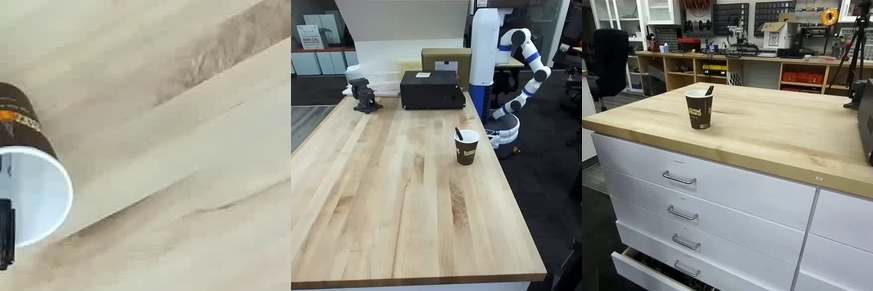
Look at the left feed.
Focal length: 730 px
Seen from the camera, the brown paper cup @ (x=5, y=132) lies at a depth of 19.0in.
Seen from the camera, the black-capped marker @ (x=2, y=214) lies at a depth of 20.1in.
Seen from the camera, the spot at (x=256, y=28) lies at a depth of 23.5in.
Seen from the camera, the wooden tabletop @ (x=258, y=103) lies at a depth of 25.2in.
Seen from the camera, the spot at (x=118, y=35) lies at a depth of 22.2in.
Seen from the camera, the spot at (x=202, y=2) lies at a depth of 22.4in.
